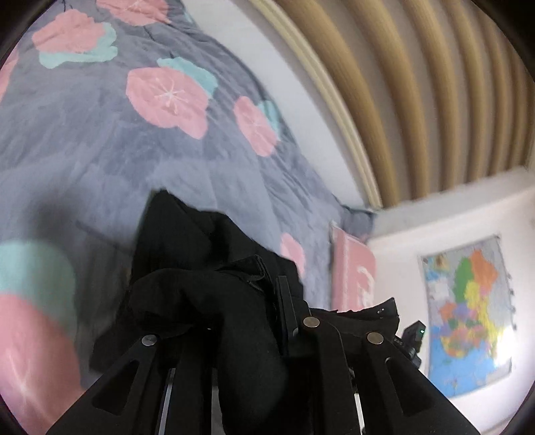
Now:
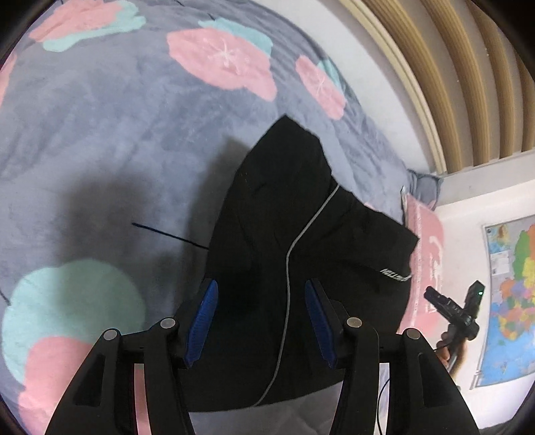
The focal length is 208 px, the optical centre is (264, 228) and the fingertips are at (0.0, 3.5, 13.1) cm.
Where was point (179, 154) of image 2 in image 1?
[114, 177]
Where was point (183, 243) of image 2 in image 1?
[109, 244]
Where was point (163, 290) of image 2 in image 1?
[90, 275]
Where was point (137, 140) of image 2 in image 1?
[88, 162]
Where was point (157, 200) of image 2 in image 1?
[95, 209]
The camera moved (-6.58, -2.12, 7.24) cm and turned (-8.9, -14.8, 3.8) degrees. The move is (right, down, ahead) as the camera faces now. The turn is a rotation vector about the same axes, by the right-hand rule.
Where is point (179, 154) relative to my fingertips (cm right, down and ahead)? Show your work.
Same point in image 1: (114, 177)
Lens distortion: too large to triangulate
Depth by eye ≈ 20.9 cm
Right of the camera ≈ -9.6 cm
Down from the camera ≈ -8.3 cm
From the fingertips = (right, down, depth) - fingertips = (-9.6, -8.3, 20.9) - (0.0, 3.5, 13.1) = (-9.6, -11.8, 7.8) cm
Would closing now pinch that exact spot? no
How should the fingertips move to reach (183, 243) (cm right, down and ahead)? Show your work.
Same point in image 1: (109, 244)
Lens distortion: too large to triangulate
Depth by eye ≈ 19.8 cm
Right of the camera ≈ -8.1 cm
Down from the camera ≈ 1.5 cm
From the fingertips = (right, down, depth) - fingertips = (-8.1, 1.5, 19.8) - (0.0, 3.5, 13.1) = (-8.1, -2.0, 6.7) cm
Would closing now pinch that exact spot? no
